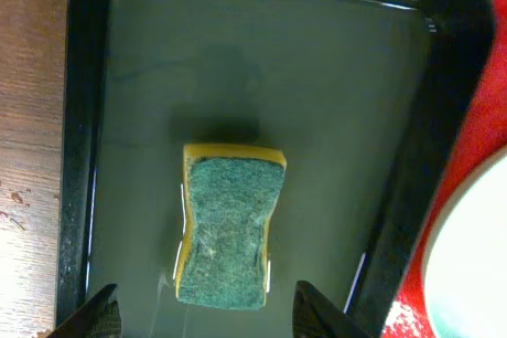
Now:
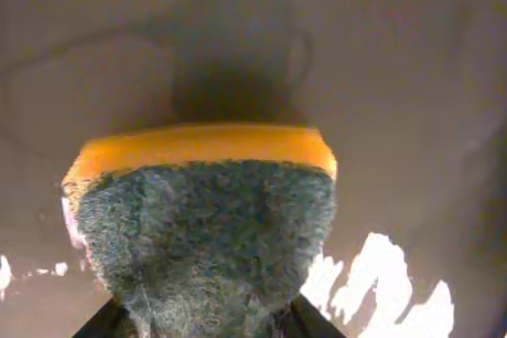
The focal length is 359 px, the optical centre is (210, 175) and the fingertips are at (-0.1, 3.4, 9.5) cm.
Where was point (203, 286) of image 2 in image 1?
[233, 203]
